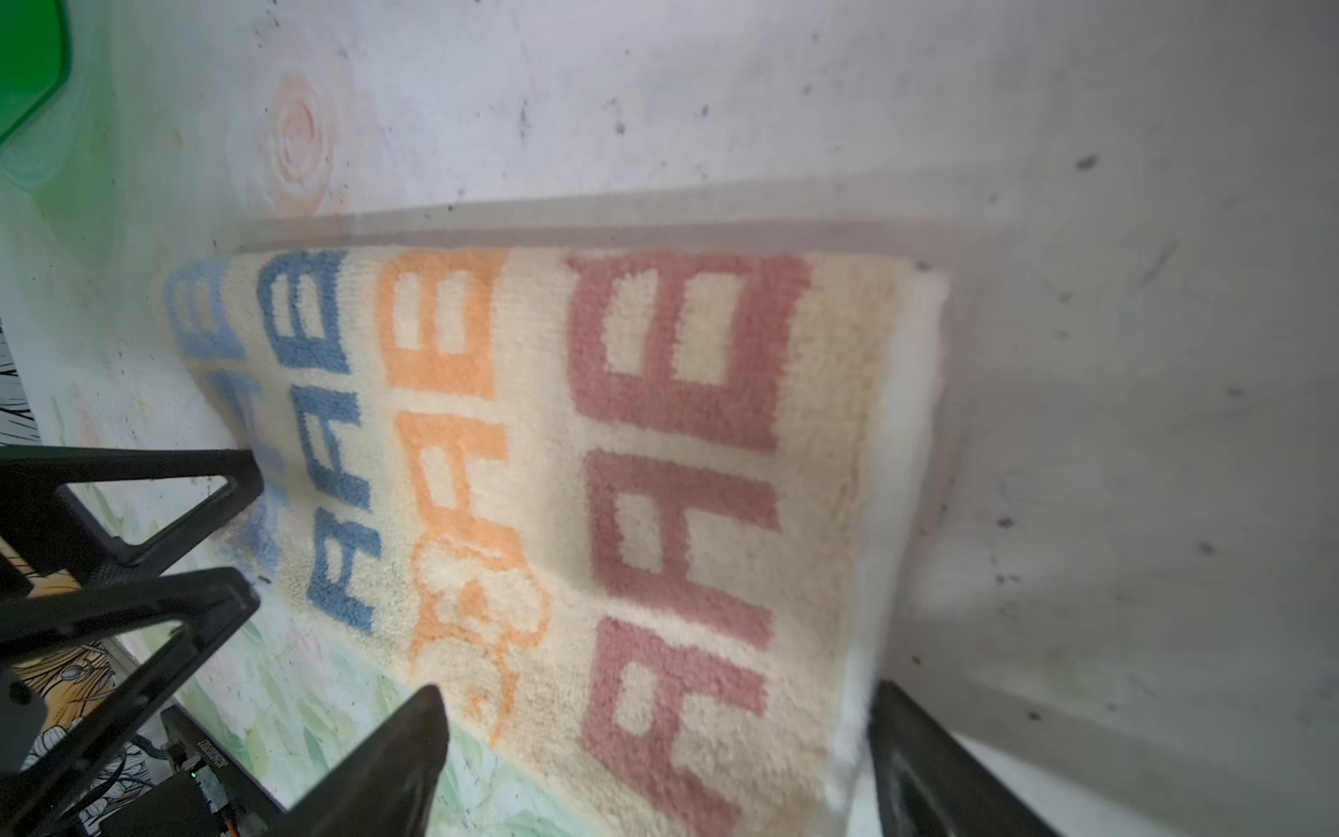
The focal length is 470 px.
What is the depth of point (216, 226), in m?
0.191
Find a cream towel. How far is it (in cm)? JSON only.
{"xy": [574, 475], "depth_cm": 10.1}
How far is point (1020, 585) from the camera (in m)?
0.084
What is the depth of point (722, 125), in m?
0.089
